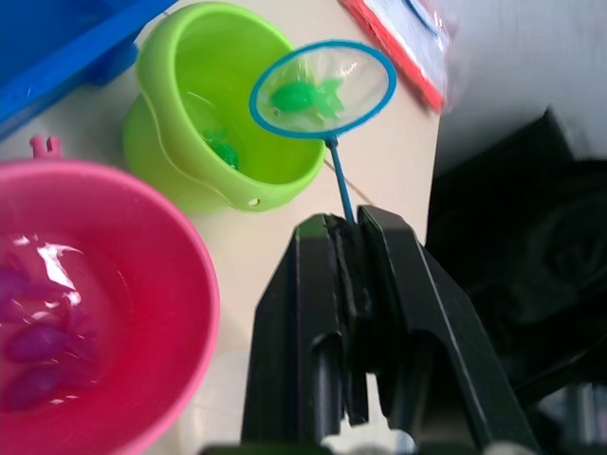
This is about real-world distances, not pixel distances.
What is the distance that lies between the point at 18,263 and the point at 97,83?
12.1cm

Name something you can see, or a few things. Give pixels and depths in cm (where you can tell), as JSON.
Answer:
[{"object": "small round net", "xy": [322, 87]}, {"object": "green toy fish", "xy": [305, 95], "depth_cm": 18.9}]

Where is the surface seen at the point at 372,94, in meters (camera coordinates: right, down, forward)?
(0.035, -0.066, 0.189)

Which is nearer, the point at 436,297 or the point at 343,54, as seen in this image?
the point at 436,297

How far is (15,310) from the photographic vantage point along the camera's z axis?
0.165 metres

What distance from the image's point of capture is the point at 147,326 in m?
0.189

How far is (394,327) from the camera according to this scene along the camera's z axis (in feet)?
0.197

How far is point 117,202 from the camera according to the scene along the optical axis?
161 millimetres

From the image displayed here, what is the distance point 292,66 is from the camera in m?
0.193

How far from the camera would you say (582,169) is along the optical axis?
2.572 ft

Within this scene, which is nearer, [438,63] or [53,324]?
[53,324]

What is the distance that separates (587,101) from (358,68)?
83.6cm

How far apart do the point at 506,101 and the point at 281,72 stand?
0.770m

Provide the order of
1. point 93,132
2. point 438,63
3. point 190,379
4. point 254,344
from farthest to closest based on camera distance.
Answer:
point 438,63, point 93,132, point 190,379, point 254,344

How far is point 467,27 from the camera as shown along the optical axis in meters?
0.679

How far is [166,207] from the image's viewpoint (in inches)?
6.29

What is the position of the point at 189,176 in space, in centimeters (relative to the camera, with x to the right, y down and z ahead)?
(-5.8, -2.4, 18.7)

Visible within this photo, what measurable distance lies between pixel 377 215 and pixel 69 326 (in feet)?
0.561
